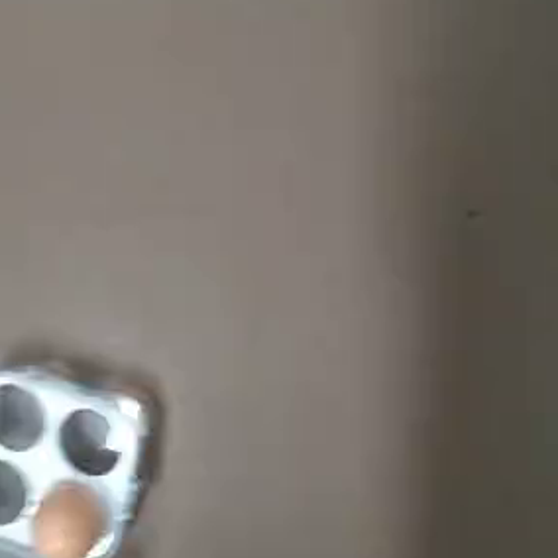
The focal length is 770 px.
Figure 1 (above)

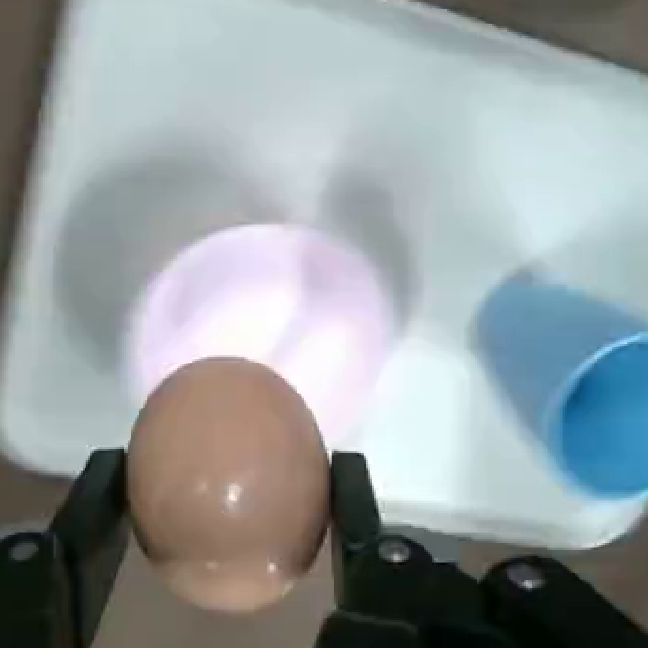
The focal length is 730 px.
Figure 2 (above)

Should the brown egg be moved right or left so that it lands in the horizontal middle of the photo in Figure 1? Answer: right
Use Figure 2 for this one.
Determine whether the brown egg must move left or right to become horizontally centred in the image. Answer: right
